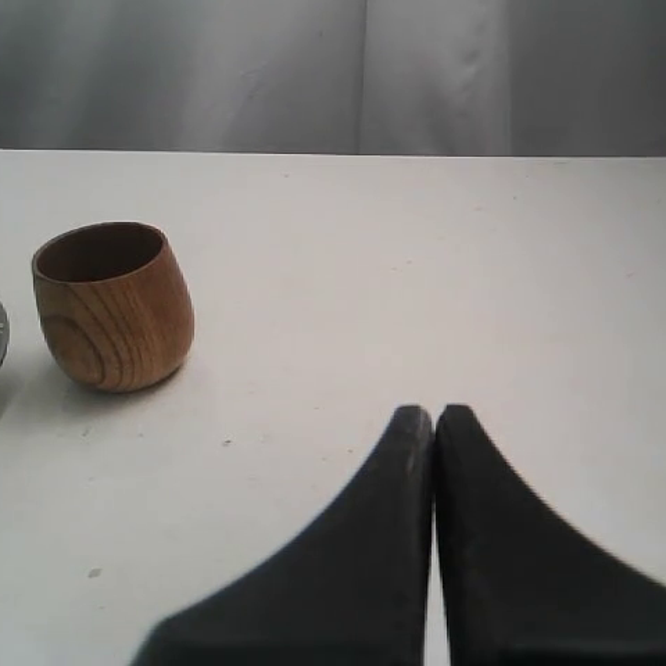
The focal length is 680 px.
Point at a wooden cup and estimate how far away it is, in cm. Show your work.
Pixel: (114, 307)
Endpoints: (87, 226), (141, 388)
Apparent size = √((141 - 87)² + (388 - 226)²) = 171 px
Actual size ≈ 9.5 cm
Depth = focal length × actual size / apparent size = 680 × 9.5 / 171 = 37.8 cm
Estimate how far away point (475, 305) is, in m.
0.47
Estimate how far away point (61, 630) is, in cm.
27.4
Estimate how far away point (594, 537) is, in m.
0.32
